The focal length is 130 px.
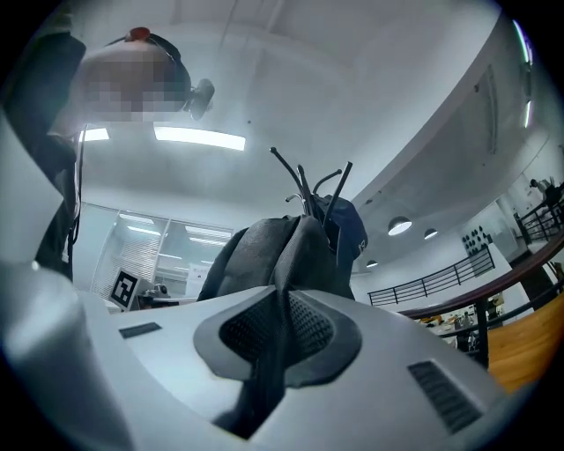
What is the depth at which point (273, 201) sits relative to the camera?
2.66 metres

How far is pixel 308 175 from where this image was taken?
2.31 m

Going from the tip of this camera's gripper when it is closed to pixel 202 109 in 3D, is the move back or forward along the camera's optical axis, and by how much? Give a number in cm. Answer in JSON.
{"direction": "forward", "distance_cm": 78.2}

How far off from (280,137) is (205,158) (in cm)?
129.9

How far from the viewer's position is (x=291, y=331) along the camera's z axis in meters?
0.09

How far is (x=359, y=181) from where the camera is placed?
1263mm

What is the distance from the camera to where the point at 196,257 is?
5.766 ft

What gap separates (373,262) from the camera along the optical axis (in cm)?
475.3

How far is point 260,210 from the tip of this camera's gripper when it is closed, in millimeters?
2441

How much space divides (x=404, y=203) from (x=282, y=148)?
10.819ft

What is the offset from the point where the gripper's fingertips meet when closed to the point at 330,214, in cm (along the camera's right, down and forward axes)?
(11.5, -6.9, 19.2)

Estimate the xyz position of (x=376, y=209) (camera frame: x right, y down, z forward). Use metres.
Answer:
(2.395, -0.310, 3.012)

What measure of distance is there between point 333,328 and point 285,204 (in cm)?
269.2

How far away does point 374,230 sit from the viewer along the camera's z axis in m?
3.79

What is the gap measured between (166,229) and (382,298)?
25.143ft

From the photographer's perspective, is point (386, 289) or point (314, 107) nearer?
point (314, 107)

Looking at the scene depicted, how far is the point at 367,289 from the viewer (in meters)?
5.34

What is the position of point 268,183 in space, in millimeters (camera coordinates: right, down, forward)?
(-283, -709, 2449)

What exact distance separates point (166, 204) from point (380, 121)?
310.4 centimetres

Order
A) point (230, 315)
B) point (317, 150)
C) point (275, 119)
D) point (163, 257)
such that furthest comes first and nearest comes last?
1. point (317, 150)
2. point (275, 119)
3. point (163, 257)
4. point (230, 315)

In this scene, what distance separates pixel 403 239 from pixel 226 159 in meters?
5.68

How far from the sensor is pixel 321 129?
6.177 ft

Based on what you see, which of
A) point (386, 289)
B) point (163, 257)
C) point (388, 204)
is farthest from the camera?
point (386, 289)

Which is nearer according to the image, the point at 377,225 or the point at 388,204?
the point at 388,204

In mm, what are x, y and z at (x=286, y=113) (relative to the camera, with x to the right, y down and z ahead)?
(53, -1643, 1700)

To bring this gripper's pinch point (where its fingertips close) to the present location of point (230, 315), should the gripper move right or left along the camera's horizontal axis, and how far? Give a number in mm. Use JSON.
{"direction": "left", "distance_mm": 22}

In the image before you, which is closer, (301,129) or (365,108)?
(365,108)
